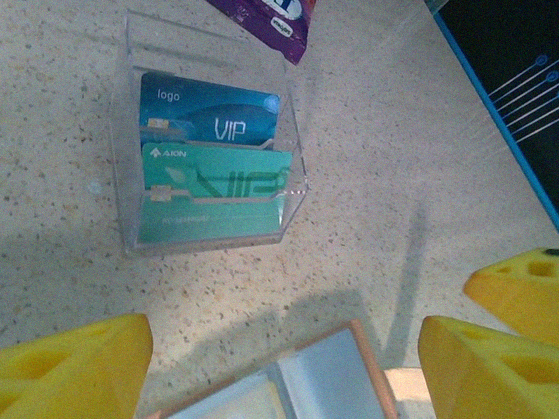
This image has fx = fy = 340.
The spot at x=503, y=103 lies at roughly 25.4 in from the camera.
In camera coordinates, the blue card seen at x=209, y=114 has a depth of 7.8 in.
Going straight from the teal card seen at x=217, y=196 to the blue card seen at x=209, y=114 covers 1.9 in.
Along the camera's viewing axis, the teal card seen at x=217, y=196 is 7.9 in out.
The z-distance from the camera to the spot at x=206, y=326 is 7.6 in.
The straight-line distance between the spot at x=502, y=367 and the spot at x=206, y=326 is 6.2 in.
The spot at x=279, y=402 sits 7.3 in from the camera.
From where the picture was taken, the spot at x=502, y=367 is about 2.5 in away.
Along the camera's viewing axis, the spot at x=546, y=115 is 23.4 in out.
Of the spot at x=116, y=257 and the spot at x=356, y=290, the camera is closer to the spot at x=116, y=257.
